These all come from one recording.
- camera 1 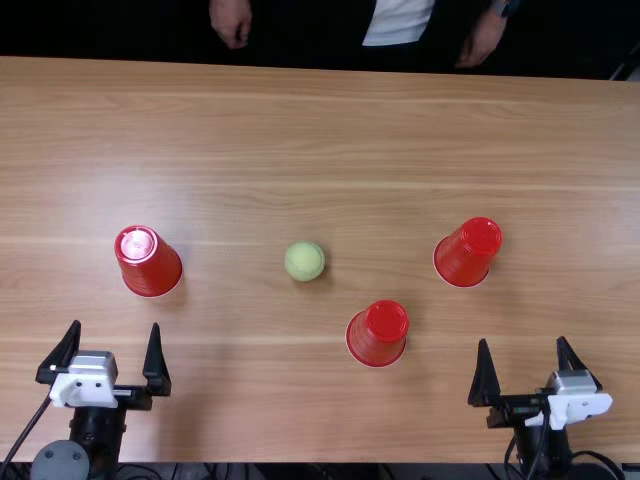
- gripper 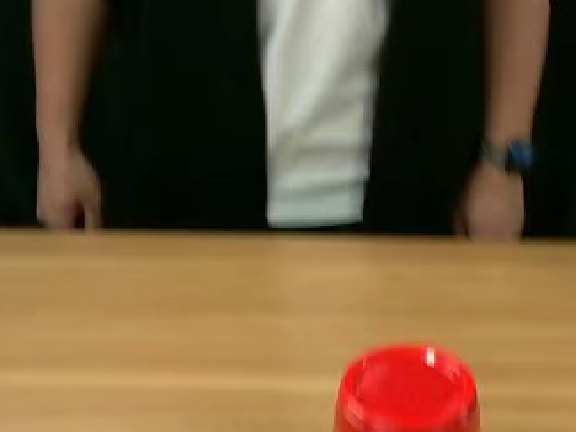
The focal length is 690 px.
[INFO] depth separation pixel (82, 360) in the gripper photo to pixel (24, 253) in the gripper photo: 16.9 cm
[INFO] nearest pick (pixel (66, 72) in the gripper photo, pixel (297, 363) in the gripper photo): pixel (297, 363) in the gripper photo
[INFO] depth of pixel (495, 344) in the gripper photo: 51.5 cm
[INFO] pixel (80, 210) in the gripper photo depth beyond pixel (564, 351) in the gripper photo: 27.8 cm
